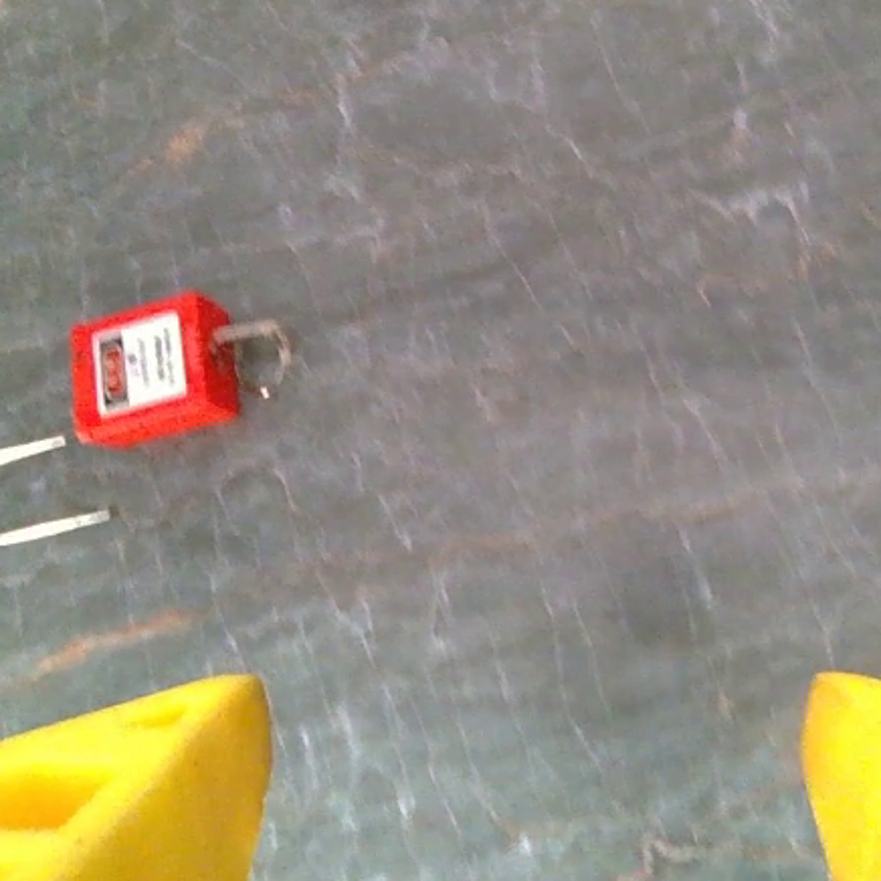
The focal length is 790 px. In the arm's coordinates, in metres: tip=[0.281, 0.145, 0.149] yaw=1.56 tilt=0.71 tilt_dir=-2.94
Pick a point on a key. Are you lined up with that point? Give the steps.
Key: pixel (257, 356)
Going straight down, the gripper lands at: (620, 653)
Gap right in the image ≈ -0.117 m
Gap up in the image ≈ 0.093 m
Image right, in the arm's axes = (cos(yaw), sin(yaw)) = (cos(1.56), sin(1.56)) = (0.011, 1.000)
Image up, in the arm's axes = (-sin(yaw), cos(yaw)) = (-1.000, 0.011)
Move = gap right × image right + gap up × image up = -0.117 × (0.011, 1.000) + 0.093 × (-1.000, 0.011) = (-0.094, -0.116) m
Target = tip + move = (0.281, 0.145) + (-0.094, -0.116) = (0.187, 0.029) m
Length of the move = √((-0.094)² + (-0.116)²) = 0.149 m
Lined up (within 0.02 m)? 0.149 ≥ 0.02, so no
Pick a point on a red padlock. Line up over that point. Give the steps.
Red padlock: pixel (152, 366)
Going straight down, the gripper lands at: (620, 653)
Gap right in the image ≈ -0.140 m
Gap up in the image ≈ 0.084 m
Image right, in the arm's axes = (cos(yaw), sin(yaw)) = (cos(1.56), sin(1.56)) = (0.011, 1.000)
Image up, in the arm's axes = (-sin(yaw), cos(yaw)) = (-1.000, 0.011)
Move = gap right × image right + gap up × image up = -0.140 × (0.011, 1.000) + 0.084 × (-1.000, 0.011) = (-0.086, -0.139) m
Target = tip + move = (0.281, 0.145) + (-0.086, -0.139) = (0.195, 0.006) m
Length of the move = √((-0.086)² + (-0.139)²) = 0.163 m
Lined up to begin with (within 0.02 m)? 0.163 ≥ 0.02, so no
